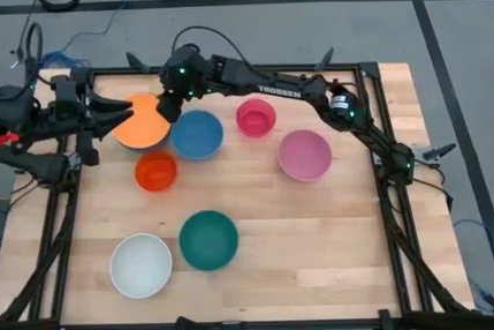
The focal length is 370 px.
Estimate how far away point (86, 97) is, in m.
0.693
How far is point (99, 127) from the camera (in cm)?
67.1
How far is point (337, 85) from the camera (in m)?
0.793
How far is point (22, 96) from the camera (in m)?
0.574
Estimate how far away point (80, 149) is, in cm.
60.3
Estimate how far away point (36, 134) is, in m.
0.641
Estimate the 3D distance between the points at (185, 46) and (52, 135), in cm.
33.1
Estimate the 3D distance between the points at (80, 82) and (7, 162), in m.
0.337
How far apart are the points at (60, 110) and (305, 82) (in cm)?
47.5
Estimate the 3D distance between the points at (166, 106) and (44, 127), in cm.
29.4
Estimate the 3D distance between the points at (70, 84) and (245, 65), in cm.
36.2
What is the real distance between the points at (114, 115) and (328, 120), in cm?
44.0
